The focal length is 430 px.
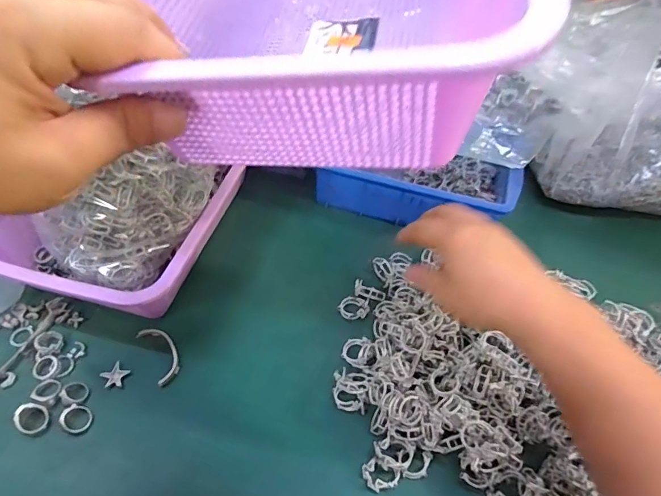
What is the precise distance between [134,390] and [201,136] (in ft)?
0.97

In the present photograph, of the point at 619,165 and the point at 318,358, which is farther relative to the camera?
the point at 619,165

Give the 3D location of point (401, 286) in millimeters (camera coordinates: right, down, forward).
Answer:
(74, 40, 453)

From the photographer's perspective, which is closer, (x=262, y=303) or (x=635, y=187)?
(x=262, y=303)

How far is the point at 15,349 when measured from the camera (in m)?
0.40

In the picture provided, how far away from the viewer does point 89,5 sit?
14.1 centimetres

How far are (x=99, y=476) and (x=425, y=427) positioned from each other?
0.27 meters

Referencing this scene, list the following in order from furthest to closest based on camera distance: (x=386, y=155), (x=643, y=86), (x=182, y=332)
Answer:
1. (x=643, y=86)
2. (x=182, y=332)
3. (x=386, y=155)

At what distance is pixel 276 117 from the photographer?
17.5 centimetres

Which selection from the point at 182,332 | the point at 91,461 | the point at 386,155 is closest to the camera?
the point at 386,155

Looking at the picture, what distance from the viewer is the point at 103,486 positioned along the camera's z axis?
343mm

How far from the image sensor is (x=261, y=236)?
54.1cm

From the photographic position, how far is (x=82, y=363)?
40.1 cm

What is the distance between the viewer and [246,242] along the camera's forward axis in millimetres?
530

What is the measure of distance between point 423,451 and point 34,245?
0.44 m

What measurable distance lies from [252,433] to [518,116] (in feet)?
1.89

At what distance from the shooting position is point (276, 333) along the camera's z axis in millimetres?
449

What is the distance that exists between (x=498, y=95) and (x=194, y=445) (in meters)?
0.64

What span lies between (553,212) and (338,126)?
0.49 meters

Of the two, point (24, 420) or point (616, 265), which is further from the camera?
point (616, 265)

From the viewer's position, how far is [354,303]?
1.510 ft

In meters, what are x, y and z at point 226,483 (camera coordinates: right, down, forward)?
(-0.090, 0.202, 0.359)

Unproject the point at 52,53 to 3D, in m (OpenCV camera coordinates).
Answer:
(-0.091, -0.064, 0.138)
